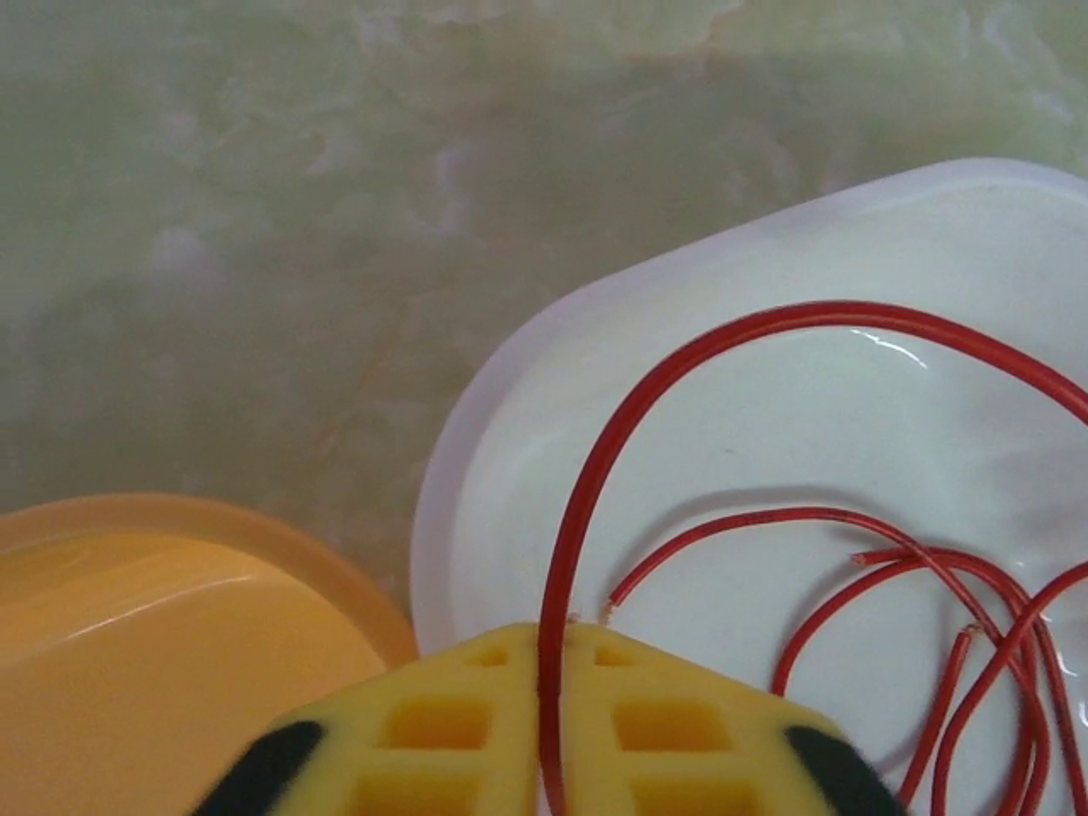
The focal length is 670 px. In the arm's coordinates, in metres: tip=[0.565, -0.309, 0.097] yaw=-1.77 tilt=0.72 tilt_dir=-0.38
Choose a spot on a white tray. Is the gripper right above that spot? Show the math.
White tray: at (468, 512)
Spot straight below the gripper: (509, 585)
Offset right in the image ≈ -0.012 m
Offset up in the image ≈ 0.014 m
Image right, in the arm's axes = (cos(yaw), sin(yaw)) = (cos(-1.77), sin(-1.77)) = (-0.198, -0.980)
Image up, in the arm's axes = (-sin(yaw), cos(yaw)) = (0.980, -0.198)
Move = offset right × image right + offset up × image up = -0.012 × (-0.198, -0.980) + 0.014 × (0.980, -0.198) = (0.016, 0.009) m
Target = tip + move = (0.565, -0.309) + (0.016, 0.009) = (0.581, -0.300) m
Length of the move = √(0.016² + 0.009²) = 0.018 m
Lined up (within 0.02 m)? 0.018 < 0.02, so yes
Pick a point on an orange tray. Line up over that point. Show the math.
Orange tray: at (172, 595)
Spot straight below the gripper: (509, 585)
Offset right in the image ≈ -0.074 m
Offset up in the image ≈ -0.004 m
Image right, in the arm's axes = (cos(yaw), sin(yaw)) = (cos(-1.77), sin(-1.77)) = (-0.198, -0.980)
Image up, in the arm's axes = (-sin(yaw), cos(yaw)) = (0.980, -0.198)
Move = offset right × image right + offset up × image up = -0.074 × (-0.198, -0.980) + (-0.004) × (0.980, -0.198) = (0.011, 0.073) m
Target = tip + move = (0.565, -0.309) + (0.011, 0.073) = (0.576, -0.236) m
Length of the move = √(0.011² + 0.073²) = 0.074 m
Lined up to begin with (within 0.02 m)? 0.074 ≥ 0.02, so no
